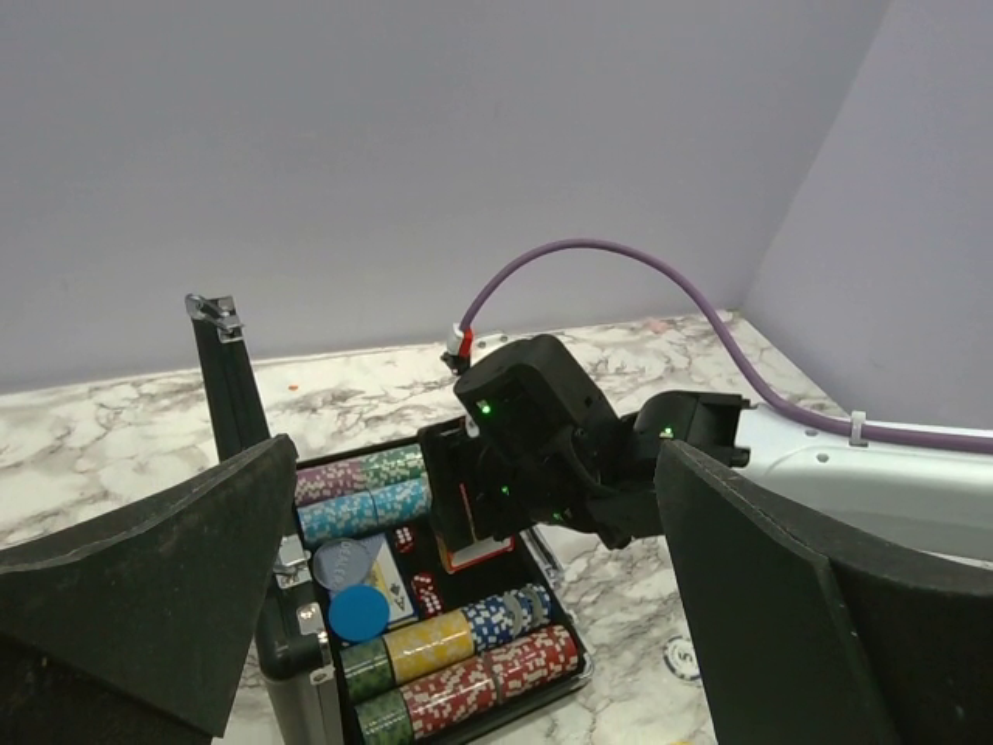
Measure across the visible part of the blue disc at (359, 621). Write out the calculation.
Real size ≈ 4.7 cm
Endpoints: (359, 585), (359, 641)
Size in the image = 641 − 585 = 56 px
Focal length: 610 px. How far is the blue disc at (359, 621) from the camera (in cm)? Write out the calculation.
Distance = focal length × real size / size in the image = 610 × 4.7 / 56 = 51.2 cm
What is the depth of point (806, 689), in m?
0.078
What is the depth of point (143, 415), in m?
0.670
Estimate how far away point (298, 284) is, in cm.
71.8
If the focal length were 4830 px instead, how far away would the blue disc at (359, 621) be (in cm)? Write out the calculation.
Distance = focal length × real size / size in the image = 4830 × 4.7 / 56 = 405.4 cm
